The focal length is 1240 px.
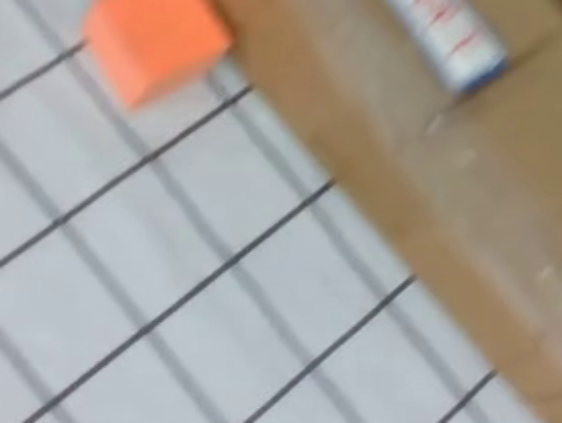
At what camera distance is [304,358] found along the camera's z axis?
0.457 m

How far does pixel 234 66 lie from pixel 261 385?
0.388ft

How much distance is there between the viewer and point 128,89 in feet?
1.438

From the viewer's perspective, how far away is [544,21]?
30.0 cm

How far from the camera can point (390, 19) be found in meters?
0.348

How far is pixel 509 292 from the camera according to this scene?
1.352 feet

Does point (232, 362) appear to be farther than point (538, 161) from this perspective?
Yes

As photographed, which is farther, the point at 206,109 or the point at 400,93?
the point at 206,109

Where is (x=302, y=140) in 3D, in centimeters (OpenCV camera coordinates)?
(0.8, -2.6, 46.1)

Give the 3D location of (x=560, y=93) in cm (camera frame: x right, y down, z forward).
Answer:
(7.1, -3.0, 31.3)

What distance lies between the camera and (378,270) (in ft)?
1.554

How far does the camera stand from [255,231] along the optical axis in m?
0.462

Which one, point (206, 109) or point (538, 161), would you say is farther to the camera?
point (206, 109)

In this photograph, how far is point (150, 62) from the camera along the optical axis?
0.424 m

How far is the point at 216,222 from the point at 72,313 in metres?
0.060

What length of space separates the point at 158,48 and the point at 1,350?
4.45 inches

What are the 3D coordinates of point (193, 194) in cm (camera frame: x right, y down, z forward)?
(-3.2, -0.6, 45.7)

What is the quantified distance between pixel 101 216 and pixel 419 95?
0.136 meters

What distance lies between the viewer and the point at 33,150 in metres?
0.442

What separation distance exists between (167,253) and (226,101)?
63 mm
